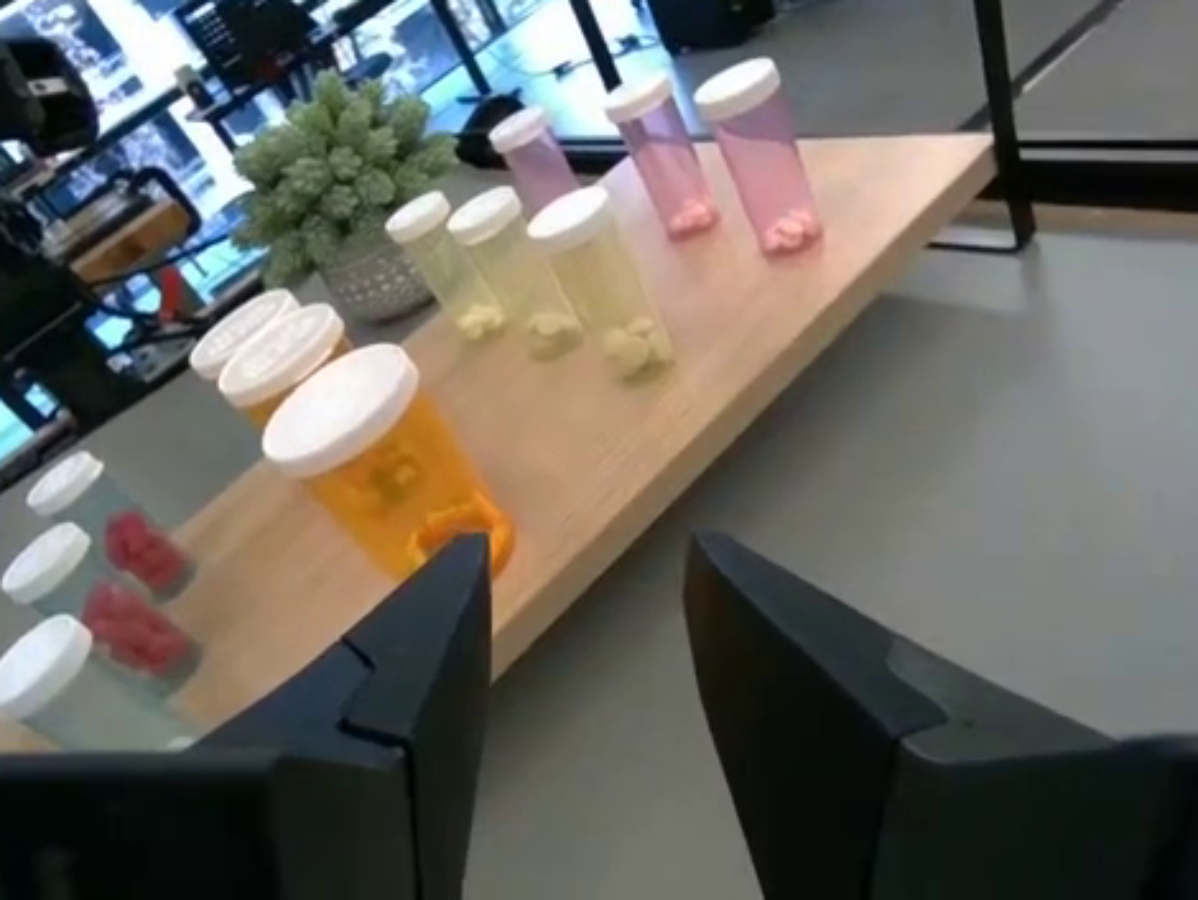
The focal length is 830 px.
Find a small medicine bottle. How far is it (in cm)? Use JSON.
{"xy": [360, 439], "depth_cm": 20.2}
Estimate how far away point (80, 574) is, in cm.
25.1
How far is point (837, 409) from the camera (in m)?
0.285
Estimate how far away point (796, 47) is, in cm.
291.1
